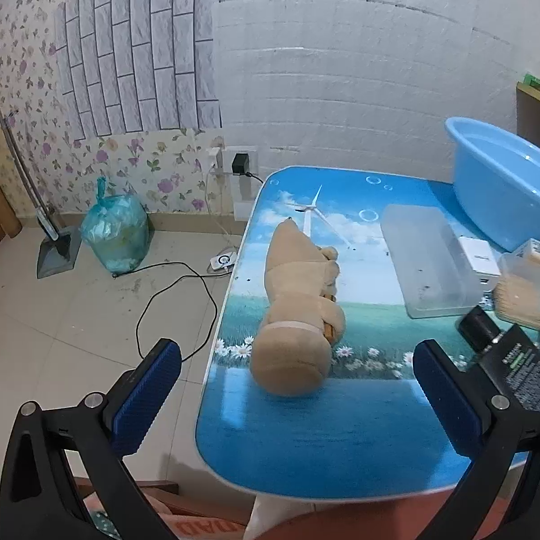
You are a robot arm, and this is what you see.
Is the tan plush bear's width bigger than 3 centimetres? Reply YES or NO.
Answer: YES.
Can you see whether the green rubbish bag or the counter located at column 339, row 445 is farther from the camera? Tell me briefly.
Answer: The green rubbish bag.
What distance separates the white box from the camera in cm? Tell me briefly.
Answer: About 21.0 centimetres.
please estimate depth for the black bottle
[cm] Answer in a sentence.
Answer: The black bottle sits about 13.8 centimetres away.
